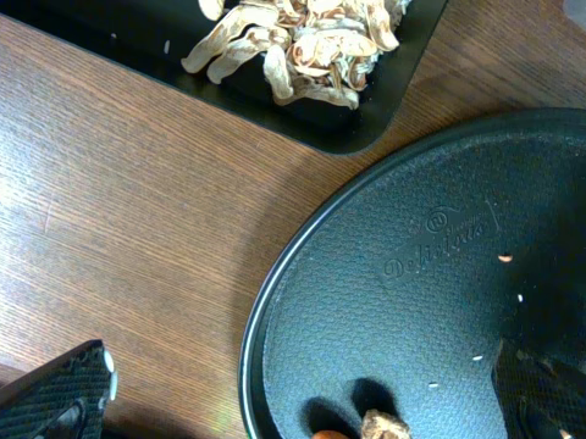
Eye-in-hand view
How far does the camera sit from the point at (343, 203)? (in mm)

Depth: 235 millimetres.

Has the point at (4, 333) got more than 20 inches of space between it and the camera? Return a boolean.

False

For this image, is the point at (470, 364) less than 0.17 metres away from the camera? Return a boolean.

False

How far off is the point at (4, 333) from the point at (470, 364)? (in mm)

Looks like 324 millimetres.

